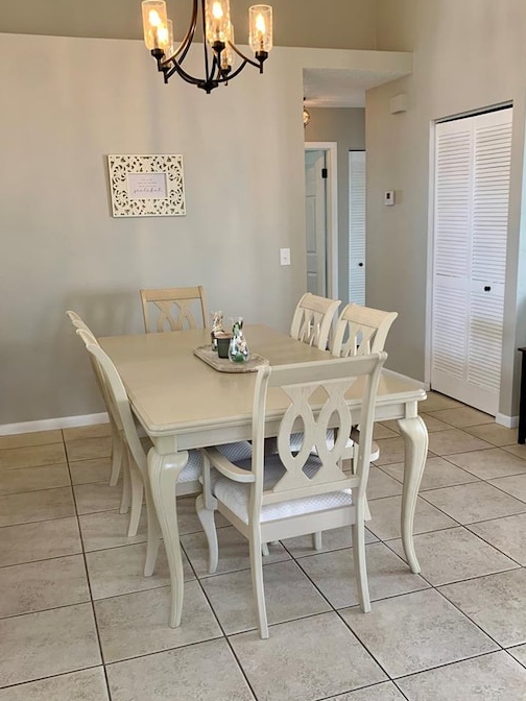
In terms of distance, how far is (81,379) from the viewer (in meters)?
4.39

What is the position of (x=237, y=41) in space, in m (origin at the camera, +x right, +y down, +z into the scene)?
(-0.19, -2.27, 4.76)

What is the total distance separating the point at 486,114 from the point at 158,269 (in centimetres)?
238

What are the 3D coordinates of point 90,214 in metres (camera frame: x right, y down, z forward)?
(-1.15, -0.90, 4.23)

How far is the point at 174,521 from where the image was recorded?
2.12 m

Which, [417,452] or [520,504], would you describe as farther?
[520,504]

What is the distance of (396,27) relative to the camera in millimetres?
4931

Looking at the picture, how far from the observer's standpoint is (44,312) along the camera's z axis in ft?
13.9

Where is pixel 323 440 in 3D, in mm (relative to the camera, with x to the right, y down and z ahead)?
(195, 295, 2051)

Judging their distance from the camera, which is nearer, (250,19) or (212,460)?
(212,460)

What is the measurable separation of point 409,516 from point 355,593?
1.17 feet

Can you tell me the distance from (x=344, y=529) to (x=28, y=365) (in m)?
2.53

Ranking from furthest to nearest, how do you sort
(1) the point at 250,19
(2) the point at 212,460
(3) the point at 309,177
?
(3) the point at 309,177 > (1) the point at 250,19 > (2) the point at 212,460

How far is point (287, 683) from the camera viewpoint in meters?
1.88

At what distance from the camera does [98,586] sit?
2431 mm

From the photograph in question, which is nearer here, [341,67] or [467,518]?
[467,518]

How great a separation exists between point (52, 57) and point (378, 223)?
2795 millimetres

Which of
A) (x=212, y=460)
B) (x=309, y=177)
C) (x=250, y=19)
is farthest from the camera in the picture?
(x=309, y=177)

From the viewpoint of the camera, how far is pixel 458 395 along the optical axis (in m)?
4.70

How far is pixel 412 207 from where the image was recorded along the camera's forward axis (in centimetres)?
497

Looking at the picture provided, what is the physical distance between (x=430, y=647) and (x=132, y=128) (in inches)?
141

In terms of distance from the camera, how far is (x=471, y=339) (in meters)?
4.49

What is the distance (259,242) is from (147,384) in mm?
2326
